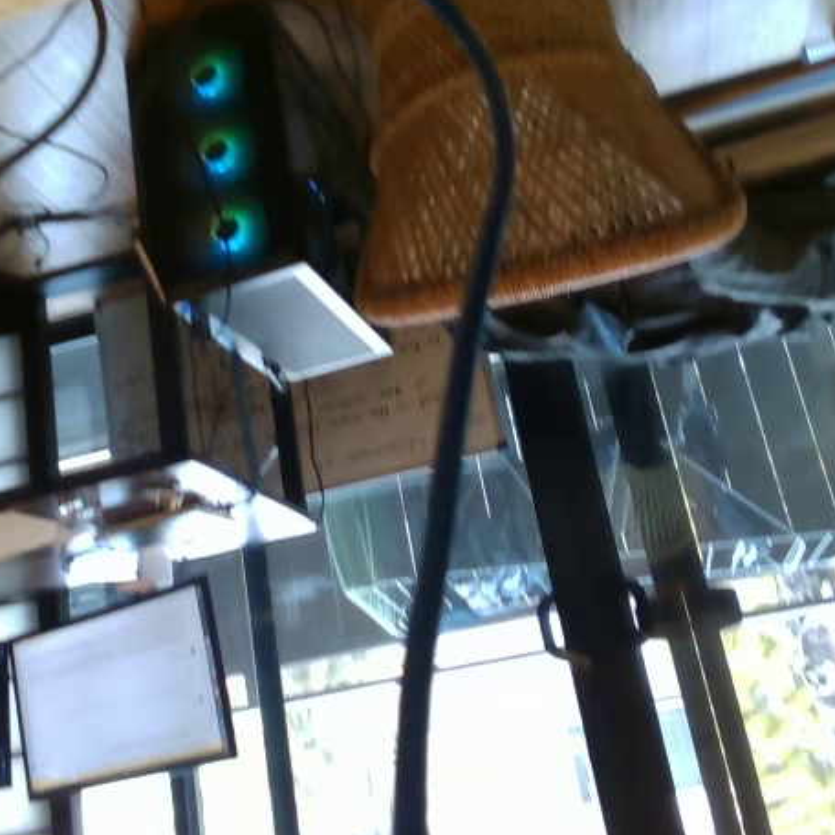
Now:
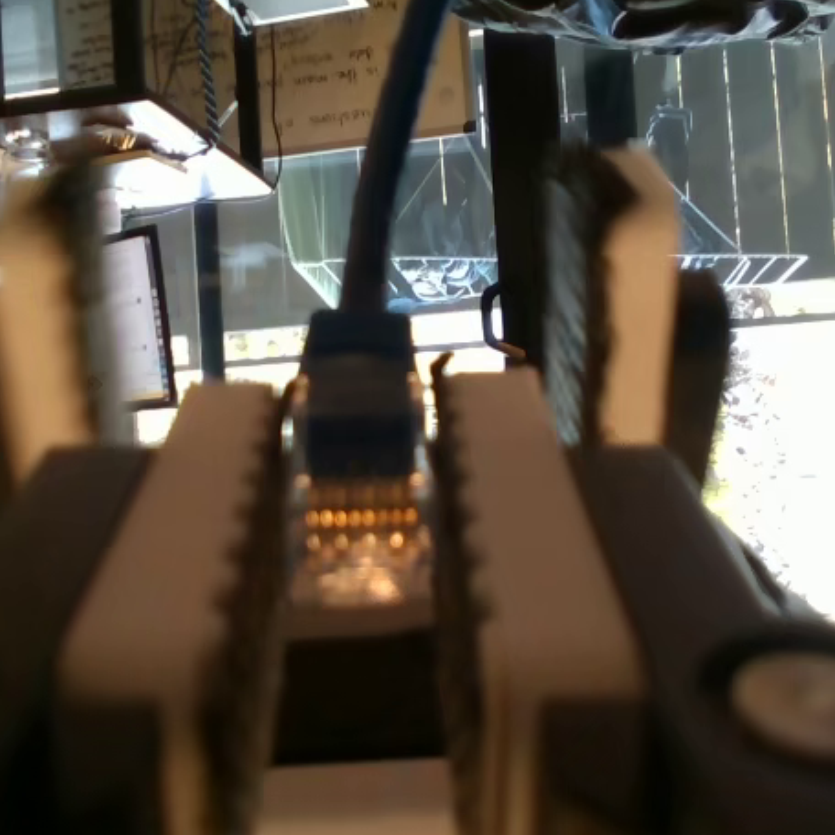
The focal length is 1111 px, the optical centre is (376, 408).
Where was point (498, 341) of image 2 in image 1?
[560, 649]
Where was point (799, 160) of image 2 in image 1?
[832, 439]
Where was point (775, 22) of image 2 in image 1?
[779, 322]
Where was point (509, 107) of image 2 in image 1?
[538, 423]
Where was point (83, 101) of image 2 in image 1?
[131, 468]
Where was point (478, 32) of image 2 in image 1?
[497, 361]
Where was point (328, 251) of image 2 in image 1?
[378, 574]
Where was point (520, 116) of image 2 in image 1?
[550, 429]
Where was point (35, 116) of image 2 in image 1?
[87, 487]
